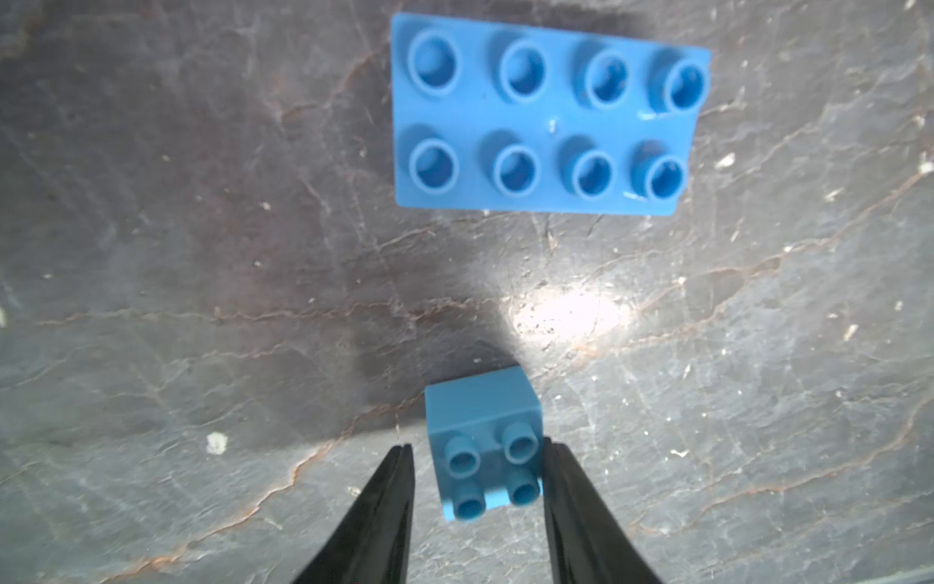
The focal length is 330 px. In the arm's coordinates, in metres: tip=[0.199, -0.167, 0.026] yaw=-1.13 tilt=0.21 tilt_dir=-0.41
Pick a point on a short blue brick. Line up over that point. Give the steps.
Short blue brick: at (485, 444)
Where the gripper would land: (471, 469)
Gap right in the image ≈ 0.003 m
Gap up in the image ≈ 0.012 m
Image right, in the arm's axes = (cos(yaw), sin(yaw)) = (cos(-1.13), sin(-1.13)) = (0.427, -0.904)
Image up, in the arm's axes = (-sin(yaw), cos(yaw)) = (0.904, 0.427)
Move = gap right * image right + gap up * image up = 0.003 * (0.427, -0.904) + 0.012 * (0.904, 0.427) = (0.012, 0.002) m
Target = tip + move = (0.199, -0.167) + (0.012, 0.002) = (0.211, -0.165) m
Distance to move = sqrt(0.012^2 + 0.002^2) = 0.012 m
Lined up already (within 0.02 m)? 0.012 < 0.02, so yes
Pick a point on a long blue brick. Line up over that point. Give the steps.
Long blue brick: at (546, 116)
Where the gripper would land: (471, 469)
Gap right in the image ≈ 0.015 m
Gap up in the image ≈ 0.087 m
Image right, in the arm's axes = (cos(yaw), sin(yaw)) = (cos(-1.13), sin(-1.13)) = (0.427, -0.904)
Image up, in the arm's axes = (-sin(yaw), cos(yaw)) = (0.904, 0.427)
Move = gap right * image right + gap up * image up = 0.015 * (0.427, -0.904) + 0.087 * (0.904, 0.427) = (0.085, 0.024) m
Target = tip + move = (0.199, -0.167) + (0.085, 0.024) = (0.284, -0.143) m
Distance to move = sqrt(0.085^2 + 0.024^2) = 0.088 m
Lined up already (within 0.02 m)? 0.088 >= 0.02, so no
